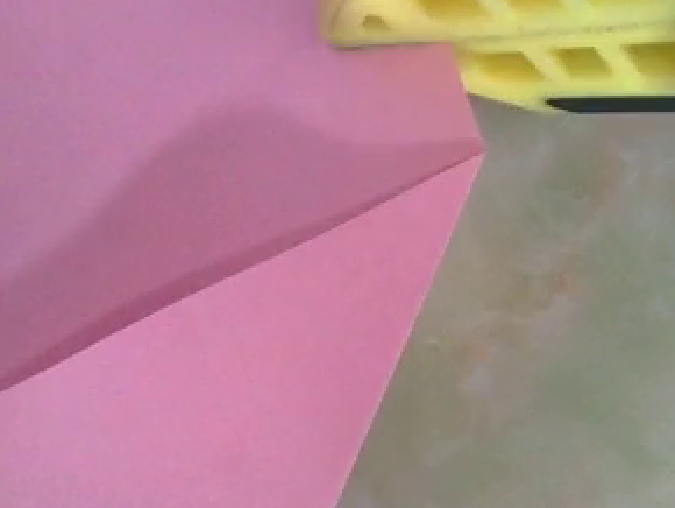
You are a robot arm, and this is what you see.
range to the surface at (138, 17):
0.17 metres
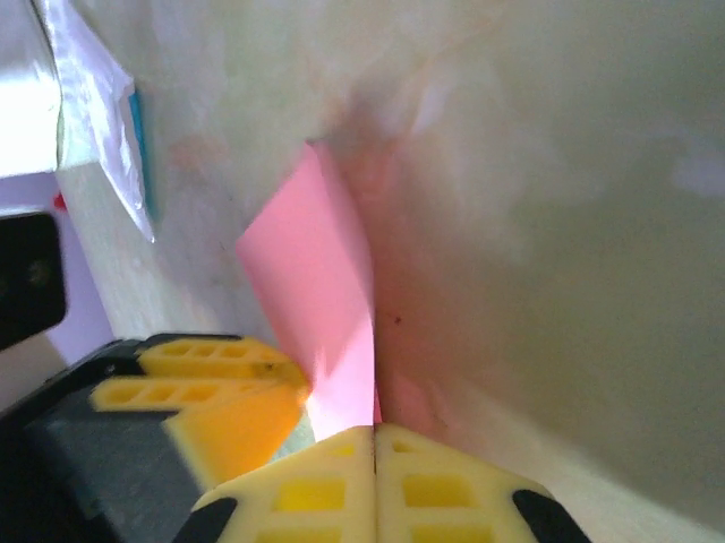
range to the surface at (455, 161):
0.09 metres
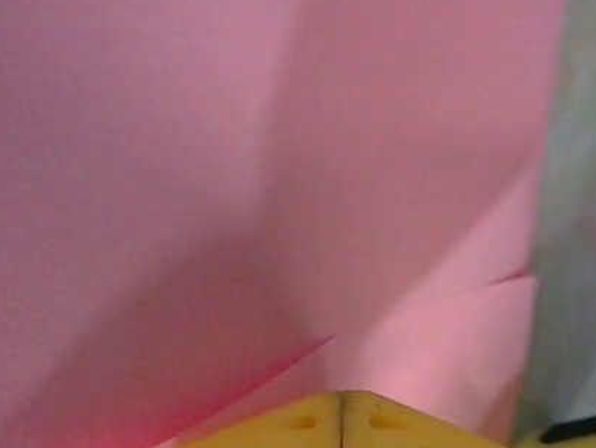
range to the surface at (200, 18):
0.07 metres
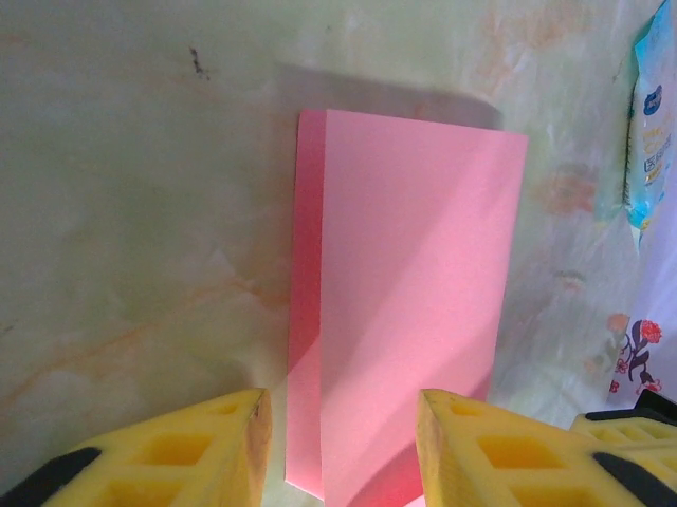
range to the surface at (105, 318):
0.07 metres
